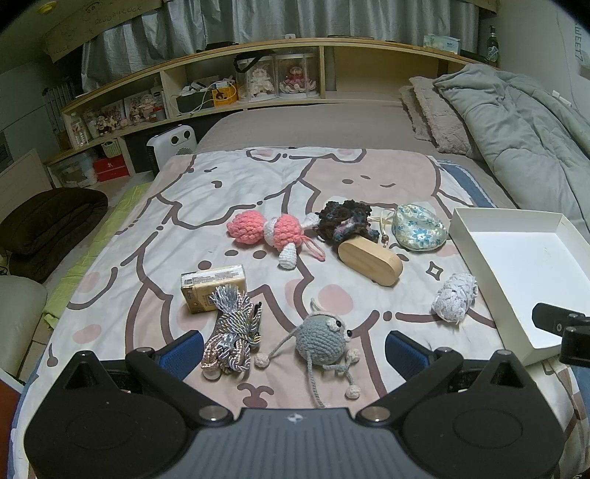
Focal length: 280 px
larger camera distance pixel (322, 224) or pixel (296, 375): pixel (322, 224)
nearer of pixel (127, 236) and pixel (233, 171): pixel (127, 236)
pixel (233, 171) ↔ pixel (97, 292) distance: 394 mm
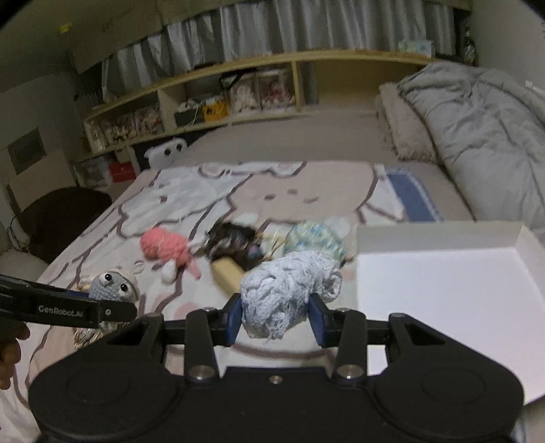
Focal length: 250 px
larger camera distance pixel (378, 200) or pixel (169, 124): pixel (169, 124)
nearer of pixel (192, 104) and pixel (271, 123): pixel (271, 123)
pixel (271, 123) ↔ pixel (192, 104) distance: 523 mm
